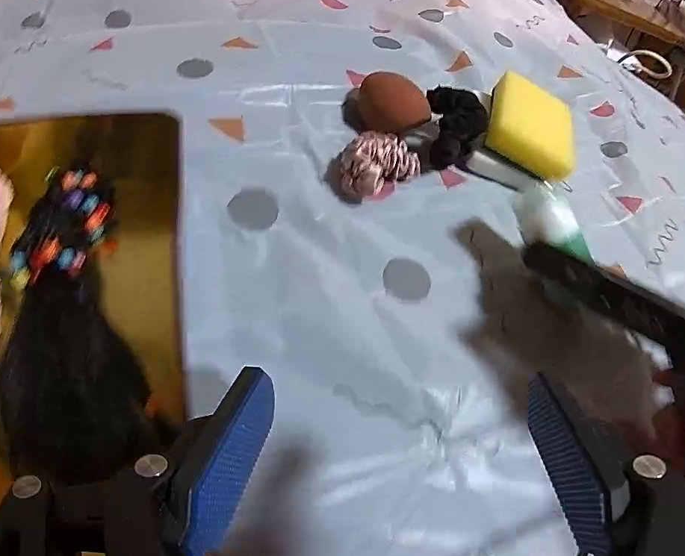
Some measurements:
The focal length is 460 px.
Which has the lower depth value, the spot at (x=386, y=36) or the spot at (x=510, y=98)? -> The spot at (x=510, y=98).
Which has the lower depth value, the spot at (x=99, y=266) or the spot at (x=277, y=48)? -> The spot at (x=99, y=266).
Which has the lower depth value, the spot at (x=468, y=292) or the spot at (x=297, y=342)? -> The spot at (x=297, y=342).
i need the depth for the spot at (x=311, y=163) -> 302 millimeters.
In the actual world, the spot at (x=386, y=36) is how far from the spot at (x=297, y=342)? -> 360 millimeters.
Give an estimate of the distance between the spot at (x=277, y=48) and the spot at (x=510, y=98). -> 212 millimeters.
